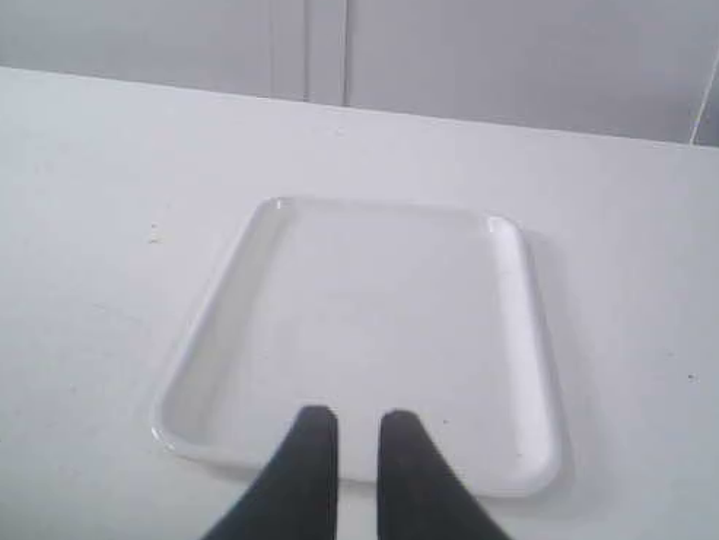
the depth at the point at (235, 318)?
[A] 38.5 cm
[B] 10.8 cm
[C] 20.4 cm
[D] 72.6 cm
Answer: A
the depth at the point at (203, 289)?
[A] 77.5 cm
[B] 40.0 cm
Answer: B
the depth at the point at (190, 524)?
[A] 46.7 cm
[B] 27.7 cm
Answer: B
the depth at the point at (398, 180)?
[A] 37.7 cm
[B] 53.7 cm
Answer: B
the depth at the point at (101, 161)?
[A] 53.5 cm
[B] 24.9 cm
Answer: A
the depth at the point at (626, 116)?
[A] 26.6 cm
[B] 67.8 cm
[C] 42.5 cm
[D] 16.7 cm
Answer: B
